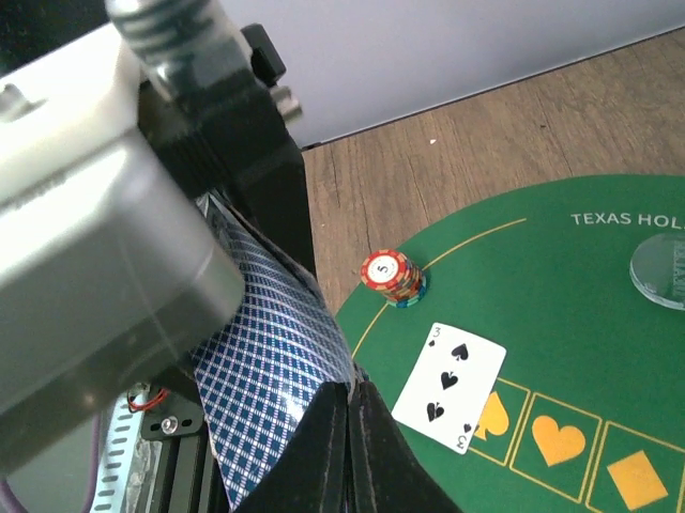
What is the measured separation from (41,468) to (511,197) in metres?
0.53

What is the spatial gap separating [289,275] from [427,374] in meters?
0.24

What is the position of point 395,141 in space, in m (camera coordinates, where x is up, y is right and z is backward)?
(0.135, 0.065, -0.490)

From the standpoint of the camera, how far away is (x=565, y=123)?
1.371 feet

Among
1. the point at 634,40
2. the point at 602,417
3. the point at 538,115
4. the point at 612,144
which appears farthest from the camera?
the point at 634,40

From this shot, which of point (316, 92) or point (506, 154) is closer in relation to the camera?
point (506, 154)

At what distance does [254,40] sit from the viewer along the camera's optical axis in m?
0.10

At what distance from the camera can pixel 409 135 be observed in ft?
1.60

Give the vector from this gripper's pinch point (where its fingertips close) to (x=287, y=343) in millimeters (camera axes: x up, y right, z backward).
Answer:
(12, -15, -11)

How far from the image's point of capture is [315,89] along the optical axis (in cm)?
55.1

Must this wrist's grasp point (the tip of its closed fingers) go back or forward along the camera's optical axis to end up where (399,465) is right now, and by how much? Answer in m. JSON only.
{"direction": "back", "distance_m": 0.037}

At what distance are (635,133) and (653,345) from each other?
0.21 m

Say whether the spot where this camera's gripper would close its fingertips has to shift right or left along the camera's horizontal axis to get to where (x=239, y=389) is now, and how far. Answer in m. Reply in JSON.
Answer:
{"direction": "left", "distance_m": 0.027}

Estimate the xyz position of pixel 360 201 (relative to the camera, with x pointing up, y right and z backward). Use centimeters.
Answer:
(6.0, 2.2, -45.9)

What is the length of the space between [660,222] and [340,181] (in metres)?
0.31

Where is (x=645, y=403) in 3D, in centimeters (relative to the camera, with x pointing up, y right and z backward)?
(-9.6, 20.0, -27.0)

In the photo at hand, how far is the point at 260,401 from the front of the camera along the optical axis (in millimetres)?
103

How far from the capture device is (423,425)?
0.31 m

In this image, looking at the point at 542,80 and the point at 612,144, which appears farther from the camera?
the point at 542,80

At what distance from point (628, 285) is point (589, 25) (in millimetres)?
359

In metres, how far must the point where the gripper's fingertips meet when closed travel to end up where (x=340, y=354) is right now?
0.02

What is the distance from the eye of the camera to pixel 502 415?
0.972ft

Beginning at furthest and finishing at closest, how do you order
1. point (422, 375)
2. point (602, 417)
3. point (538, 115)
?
point (538, 115) → point (422, 375) → point (602, 417)

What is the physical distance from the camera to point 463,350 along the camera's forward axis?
1.079ft

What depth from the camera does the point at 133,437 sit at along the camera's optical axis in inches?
15.59

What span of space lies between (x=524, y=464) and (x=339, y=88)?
47.2 centimetres

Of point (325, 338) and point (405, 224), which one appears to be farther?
point (405, 224)
